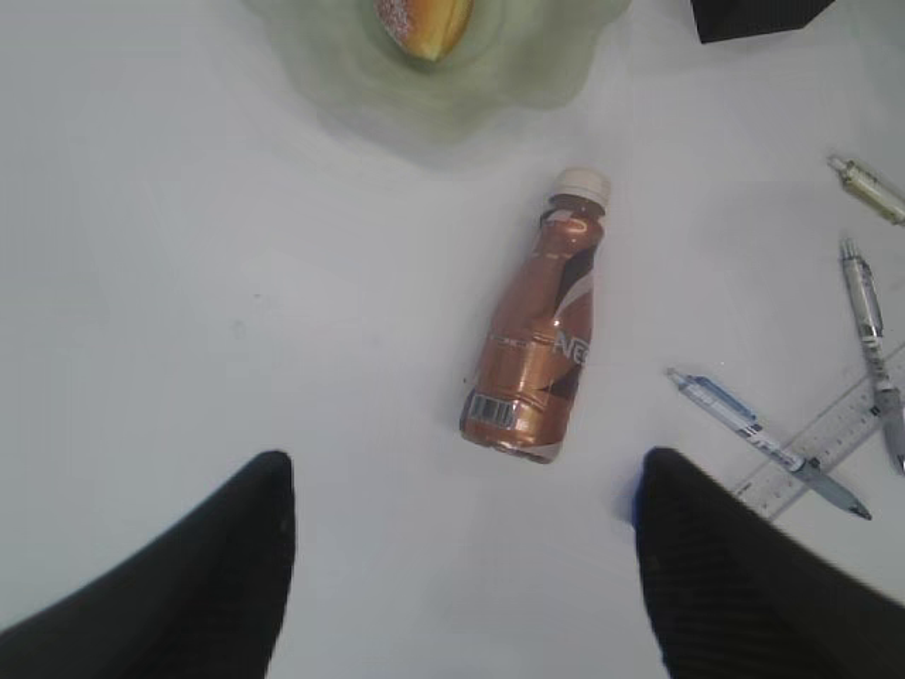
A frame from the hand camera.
Input: Along the tool's pointing axis, how far past the tip is the ruler at (x=837, y=432)?
Output: Roughly 27.0 cm
Input: In the left-right direction, how far is the ruler at (x=837, y=432) from the fingers?
Output: 22.7 cm right
Input: How far do I need to slide sideways to line up with the bottle at (x=519, y=402)?
Output: 3.0 cm right
Input: So how far away from us is the bottle at (x=519, y=402) in this picture?
Output: Roughly 36.0 cm
